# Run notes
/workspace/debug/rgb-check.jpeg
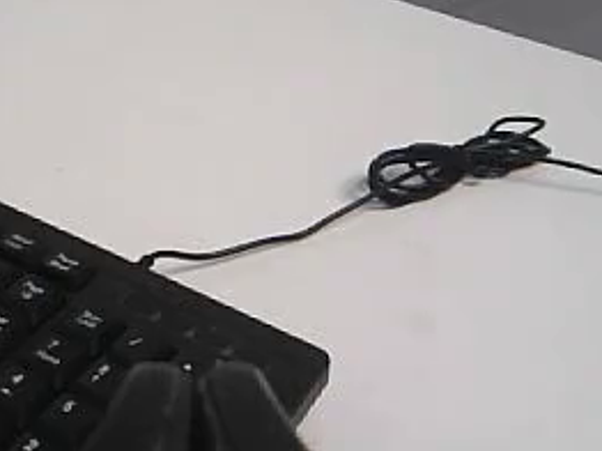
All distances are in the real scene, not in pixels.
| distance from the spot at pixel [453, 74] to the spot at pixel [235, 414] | 548 millimeters |
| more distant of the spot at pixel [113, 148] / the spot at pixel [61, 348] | the spot at pixel [113, 148] |
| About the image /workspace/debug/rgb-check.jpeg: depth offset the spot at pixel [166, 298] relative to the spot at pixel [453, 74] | -253 millimeters |
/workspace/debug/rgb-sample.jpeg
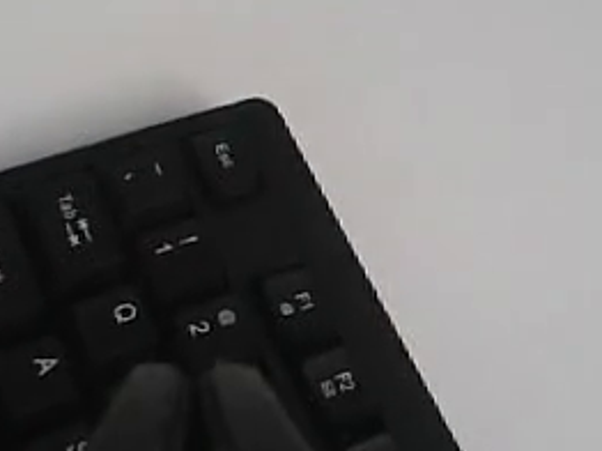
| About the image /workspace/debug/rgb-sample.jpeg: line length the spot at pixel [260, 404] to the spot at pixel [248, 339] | 130 millimeters |
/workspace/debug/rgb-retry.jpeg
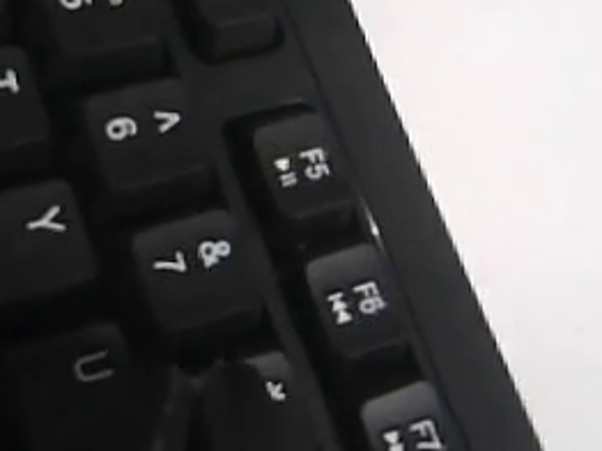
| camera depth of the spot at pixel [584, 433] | 186 millimeters |
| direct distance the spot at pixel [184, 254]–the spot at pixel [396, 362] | 31 millimeters |
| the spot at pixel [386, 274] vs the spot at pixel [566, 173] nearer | the spot at pixel [386, 274] |
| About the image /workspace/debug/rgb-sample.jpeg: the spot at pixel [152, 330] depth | 228 millimeters |
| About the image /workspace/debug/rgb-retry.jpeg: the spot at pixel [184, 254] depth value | 141 millimeters |
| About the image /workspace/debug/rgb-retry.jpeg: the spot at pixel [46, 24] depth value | 143 millimeters |
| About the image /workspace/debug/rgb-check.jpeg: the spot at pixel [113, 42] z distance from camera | 591 millimeters |
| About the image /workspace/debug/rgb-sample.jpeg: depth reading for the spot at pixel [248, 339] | 232 millimeters |
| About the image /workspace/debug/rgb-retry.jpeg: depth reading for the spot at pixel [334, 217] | 151 millimeters |
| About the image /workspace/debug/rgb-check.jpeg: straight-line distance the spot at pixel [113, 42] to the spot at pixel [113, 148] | 108 millimeters |
